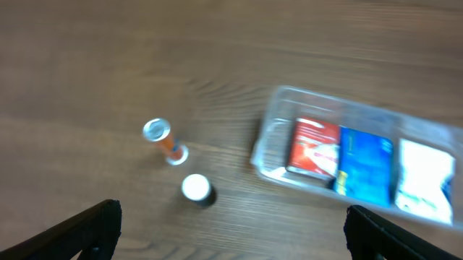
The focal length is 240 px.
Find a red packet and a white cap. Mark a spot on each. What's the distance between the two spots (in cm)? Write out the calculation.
Red packet: at (314, 156), depth ≈ 36.3 cm
White cap: at (195, 184), depth ≈ 27.0 cm
Difference in the image plane ≈ 17.0 cm
Depth difference = 36.3 - 27.0 = 9.3 cm
Distance = √(difference in the image plane² + depth difference²) = √(17.0² + 9.3²) = 19.4 cm
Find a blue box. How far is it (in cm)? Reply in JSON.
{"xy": [362, 183], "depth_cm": 34.9}
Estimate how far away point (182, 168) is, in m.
0.39
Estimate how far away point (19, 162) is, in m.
0.38
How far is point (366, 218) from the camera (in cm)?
8.1
